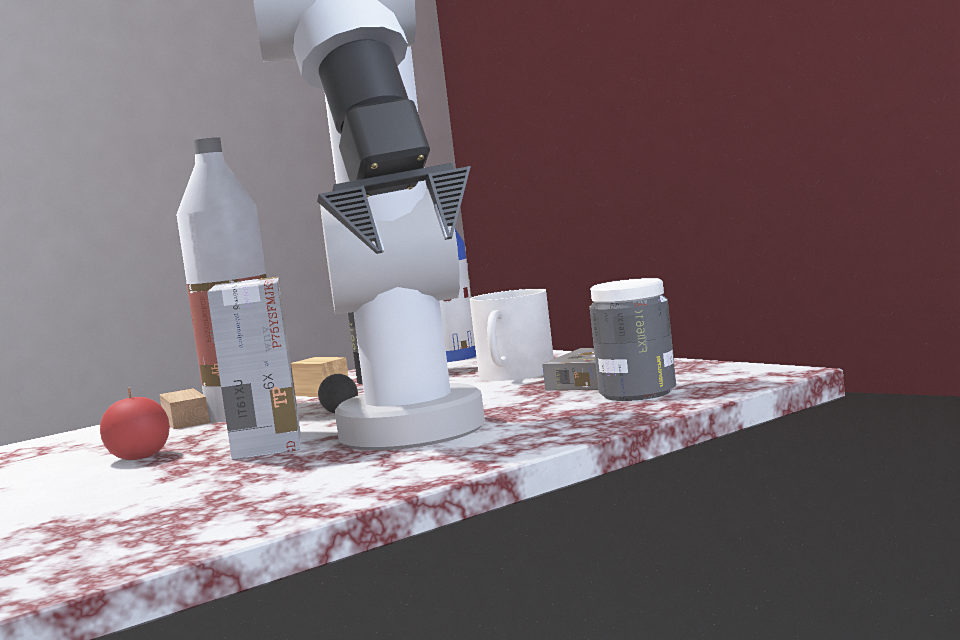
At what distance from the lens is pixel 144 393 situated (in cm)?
462.2

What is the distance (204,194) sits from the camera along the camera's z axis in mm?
1293

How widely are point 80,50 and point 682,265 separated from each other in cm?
254.9

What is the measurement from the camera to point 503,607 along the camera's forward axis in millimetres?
2741

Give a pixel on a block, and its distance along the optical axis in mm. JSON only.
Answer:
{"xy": [315, 373], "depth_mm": 1403}

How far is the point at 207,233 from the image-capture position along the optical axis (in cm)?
128.9

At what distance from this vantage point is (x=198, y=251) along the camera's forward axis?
4.246 feet

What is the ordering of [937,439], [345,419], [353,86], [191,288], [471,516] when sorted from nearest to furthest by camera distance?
1. [353,86]
2. [471,516]
3. [345,419]
4. [191,288]
5. [937,439]

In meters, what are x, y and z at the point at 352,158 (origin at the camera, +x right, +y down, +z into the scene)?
(-0.090, -0.115, 0.844)

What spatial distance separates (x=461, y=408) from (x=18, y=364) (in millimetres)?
3575

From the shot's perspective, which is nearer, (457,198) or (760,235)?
(457,198)

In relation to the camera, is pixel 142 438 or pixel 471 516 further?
pixel 142 438

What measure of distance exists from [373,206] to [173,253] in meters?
3.828

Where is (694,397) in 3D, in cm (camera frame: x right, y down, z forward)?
(20.6, 7.4, 114.0)

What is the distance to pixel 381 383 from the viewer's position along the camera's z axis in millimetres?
1092

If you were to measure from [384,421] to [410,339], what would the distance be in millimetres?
79

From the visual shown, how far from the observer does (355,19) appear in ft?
2.775

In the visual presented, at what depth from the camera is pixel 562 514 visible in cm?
343.2
